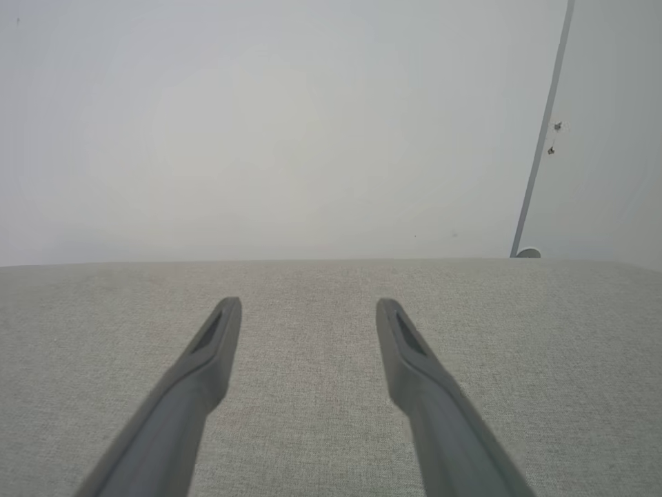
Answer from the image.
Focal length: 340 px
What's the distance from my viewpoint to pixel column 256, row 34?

approx. 47cm

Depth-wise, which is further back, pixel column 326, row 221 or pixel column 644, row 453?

pixel column 326, row 221

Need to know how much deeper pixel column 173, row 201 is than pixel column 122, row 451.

approx. 53cm

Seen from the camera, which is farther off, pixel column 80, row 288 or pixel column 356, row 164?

pixel column 356, row 164

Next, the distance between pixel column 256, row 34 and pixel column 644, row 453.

approx. 57cm

